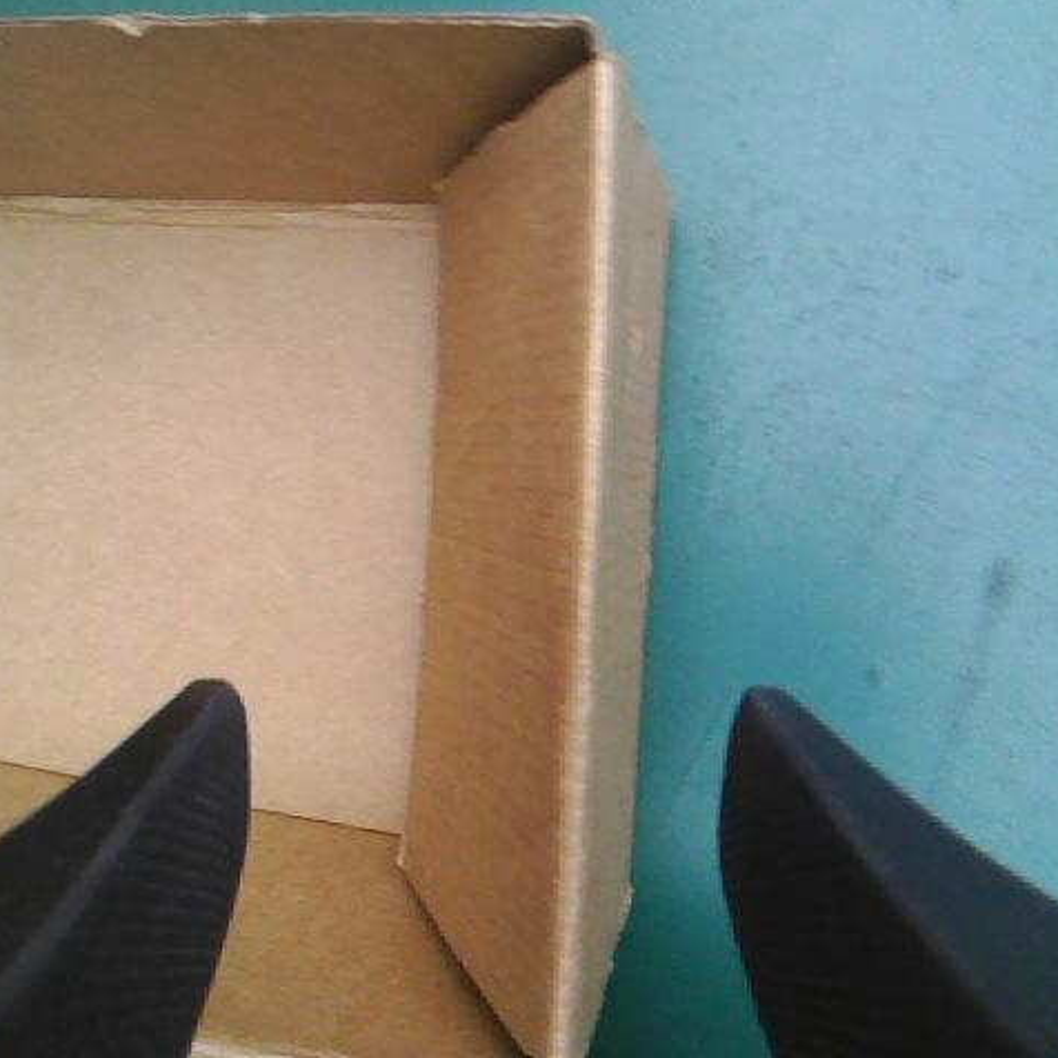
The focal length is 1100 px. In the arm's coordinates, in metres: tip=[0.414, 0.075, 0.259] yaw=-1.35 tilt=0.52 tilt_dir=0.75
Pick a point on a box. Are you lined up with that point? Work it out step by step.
Box: at (212, 345)
Going straight down, the gripper lands at: (605, 680)
Offset right in the image ≈ -0.132 m
Offset up in the image ≈ 0.085 m
Image right, in the arm's axes = (cos(yaw), sin(yaw)) = (cos(-1.35), sin(-1.35)) = (0.219, -0.976)
Image up, in the arm's axes = (-sin(yaw), cos(yaw)) = (0.976, 0.219)
Move = offset right × image right + offset up × image up = -0.132 × (0.219, -0.976) + 0.085 × (0.976, 0.219) = (0.054, 0.147) m
Goal = tip + move = (0.414, 0.075) + (0.054, 0.147) = (0.468, 0.222) m
Length of the move = √(0.054² + 0.147²) = 0.157 m
Lined up (within 0.02 m)? 0.157 ≥ 0.02, so no
